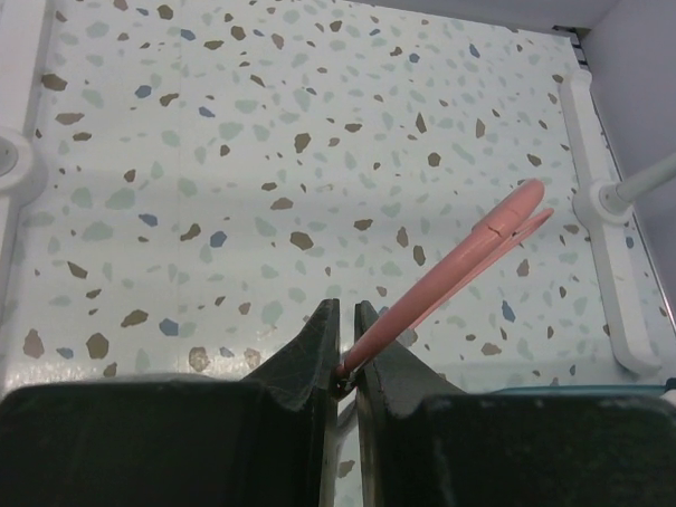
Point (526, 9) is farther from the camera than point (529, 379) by 19.3 cm.
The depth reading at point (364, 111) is 46.1 cm.
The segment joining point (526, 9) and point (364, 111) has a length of 32.6 cm.
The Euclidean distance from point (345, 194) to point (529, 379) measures 24.4 cm.
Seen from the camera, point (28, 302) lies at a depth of 32.0 cm.
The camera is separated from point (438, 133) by 47.8 cm.
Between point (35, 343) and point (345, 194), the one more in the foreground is point (35, 343).
